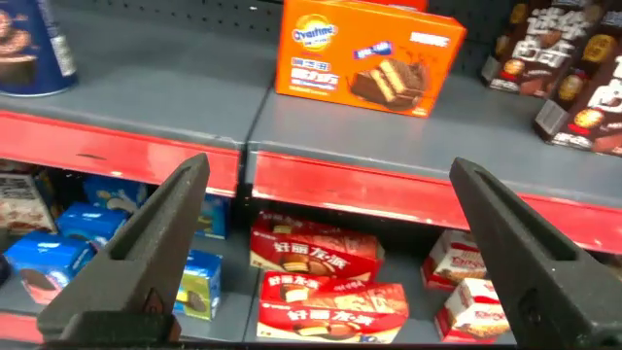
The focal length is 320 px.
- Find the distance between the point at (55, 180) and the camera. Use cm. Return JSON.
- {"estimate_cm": 60.2}
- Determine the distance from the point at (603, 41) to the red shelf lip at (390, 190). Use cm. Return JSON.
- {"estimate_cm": 26.5}
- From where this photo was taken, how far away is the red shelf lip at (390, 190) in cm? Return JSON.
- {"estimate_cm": 29.1}
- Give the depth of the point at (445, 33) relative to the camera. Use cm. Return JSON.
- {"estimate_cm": 31.9}
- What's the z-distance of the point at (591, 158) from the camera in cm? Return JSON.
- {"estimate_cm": 35.7}
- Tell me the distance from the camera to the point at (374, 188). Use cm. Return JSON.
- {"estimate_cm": 28.9}
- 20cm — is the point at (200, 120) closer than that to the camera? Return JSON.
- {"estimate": false}
